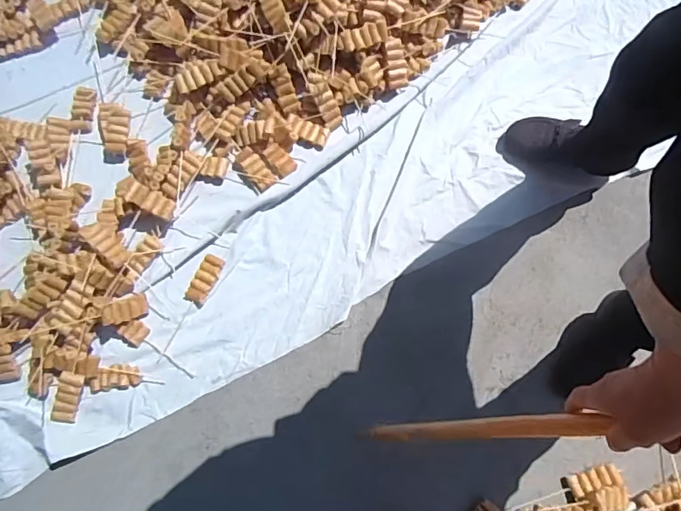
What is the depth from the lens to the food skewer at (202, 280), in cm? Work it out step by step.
Opposite edges: (218, 257), (191, 302)
Physical span parallel to the image plane ~ 10.5 cm
Span in pixels = sqrt((218 - 191)**2 + (302 - 257)**2) = 52 px
Focal length ~ 490 px
Distance from the camera = focal length * physical span / span in pixels = 490 * 10.5 / 52 = 98.9 cm
